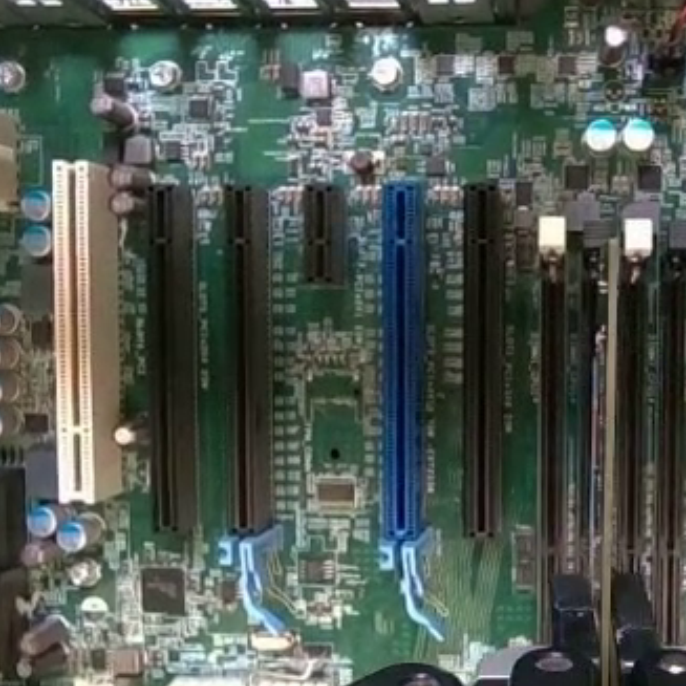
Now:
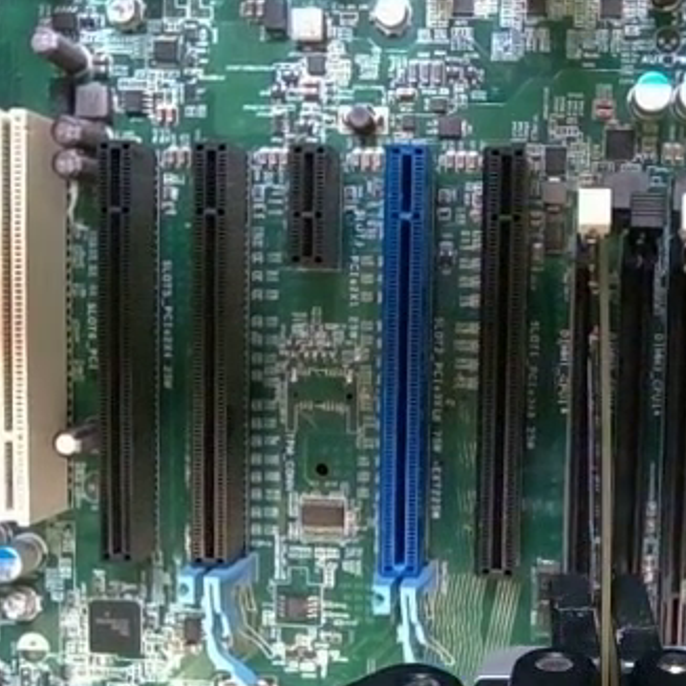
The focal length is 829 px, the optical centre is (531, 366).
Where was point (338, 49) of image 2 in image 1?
[342, 104]
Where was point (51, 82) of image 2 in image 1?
[104, 136]
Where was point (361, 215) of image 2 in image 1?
[363, 240]
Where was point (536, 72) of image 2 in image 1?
[506, 119]
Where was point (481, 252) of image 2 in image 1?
[463, 270]
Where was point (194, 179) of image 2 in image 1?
[225, 214]
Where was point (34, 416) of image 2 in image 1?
[96, 413]
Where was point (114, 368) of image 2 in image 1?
[161, 372]
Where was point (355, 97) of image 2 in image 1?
[356, 143]
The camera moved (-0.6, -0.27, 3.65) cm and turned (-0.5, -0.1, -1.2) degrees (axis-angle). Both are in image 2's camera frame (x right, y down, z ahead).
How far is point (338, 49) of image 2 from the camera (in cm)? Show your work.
Match in image 1: (342, 104)
Lens distortion: small
Corrected for the turn = (342, 104) rotated by (0.5, 0.1, 1.2) degrees = (349, 92)
Parallax in y = 92 − 49 = 43 px
Pixels from centre = 92 − 366 = -274 px
Depth = (focal length × move down − pixels from centre × move ahead) ÷ parallax = (829 × (-0.27) − (-274) × 3.65) ÷ 43 = (-223.83 − (-1000.1)) ÷ 43 = 776.27 ÷ 43 = 18.1 cm
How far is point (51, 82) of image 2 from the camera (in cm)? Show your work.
Match in image 1: (104, 136)
Lens distortion: small
Corrected for the turn = (104, 136) rotated by (0.5, 0.1, 1.2) degrees = (110, 119)
Parallax in x = 110 − 51 = 59 px
Pixels from centre = 110 − 531 = -421 px
Depth = (focal length × move right − pixels from centre × move ahead) ÷ parallax = (829 × (-0.6) − (-421) × 3.65) ÷ 59 = (-497.4 − (-1536.65)) ÷ 59 = 1039.25 ÷ 59 = 17.6 cm
